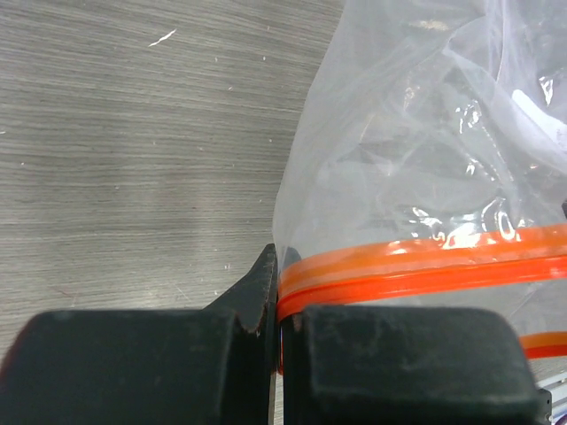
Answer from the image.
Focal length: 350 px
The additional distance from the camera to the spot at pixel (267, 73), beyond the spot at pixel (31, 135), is 73 millimeters.
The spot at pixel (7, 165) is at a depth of 222 millimeters.
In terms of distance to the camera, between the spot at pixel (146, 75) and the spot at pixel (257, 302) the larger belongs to the spot at pixel (146, 75).
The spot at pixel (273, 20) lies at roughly 301 millimeters from the camera.
